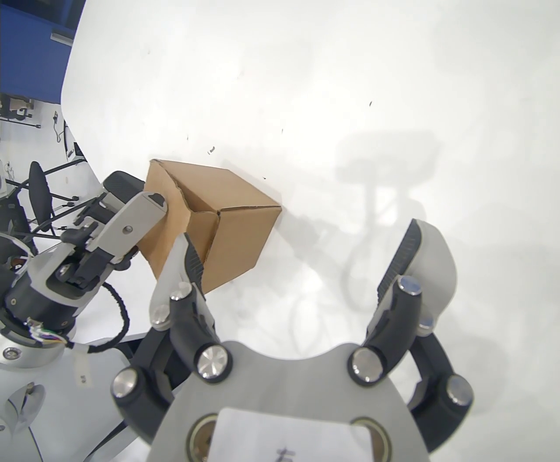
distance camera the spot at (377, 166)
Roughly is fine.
161 millimetres.
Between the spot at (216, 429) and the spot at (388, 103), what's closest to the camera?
The spot at (216, 429).
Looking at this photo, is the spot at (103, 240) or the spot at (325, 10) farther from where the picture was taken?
The spot at (325, 10).
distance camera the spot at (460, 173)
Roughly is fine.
140 millimetres.
